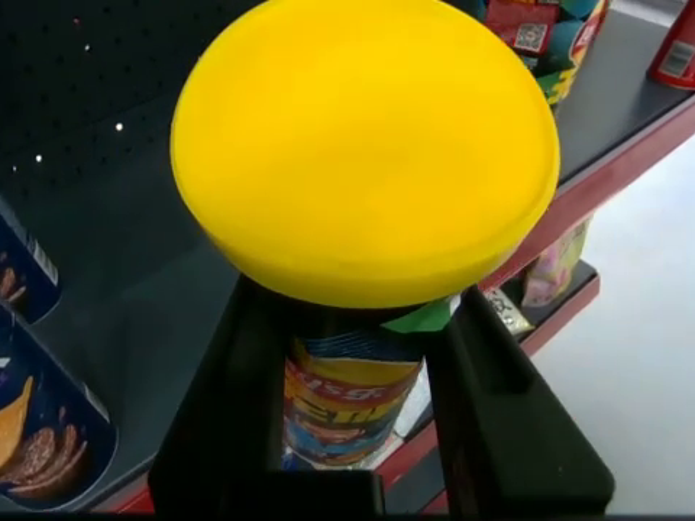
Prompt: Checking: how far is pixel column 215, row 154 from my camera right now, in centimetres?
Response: About 6.9 centimetres from the camera.

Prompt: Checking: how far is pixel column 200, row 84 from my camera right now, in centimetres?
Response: About 7.4 centimetres from the camera.

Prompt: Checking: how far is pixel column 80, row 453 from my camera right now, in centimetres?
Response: About 21.4 centimetres from the camera.

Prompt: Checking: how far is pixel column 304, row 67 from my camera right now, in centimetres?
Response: About 7.6 centimetres from the camera.

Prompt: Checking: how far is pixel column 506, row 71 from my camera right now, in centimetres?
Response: About 7.8 centimetres from the camera.

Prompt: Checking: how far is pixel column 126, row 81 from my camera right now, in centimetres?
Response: About 40.9 centimetres from the camera.

